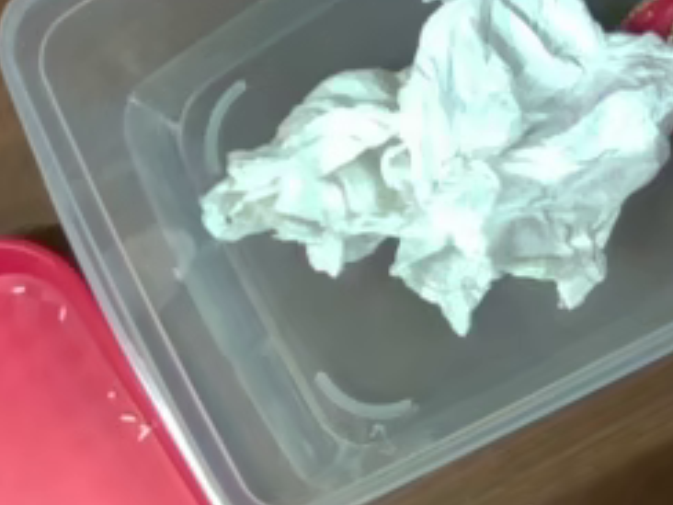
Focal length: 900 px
Does point (528, 194) or point (142, 476) sit farther from the camera?
Answer: Farther: point (142, 476)
Does point (51, 365) or point (599, 144) sit farther from the camera?
Answer: Farther: point (51, 365)
how far away is point (610, 481) from the camera in this shot
Answer: I'd say 323 mm.
Say the depth of point (227, 23).
Answer: 360 mm.
what is distance of point (417, 315) to the camera
Answer: It's about 342 mm away.
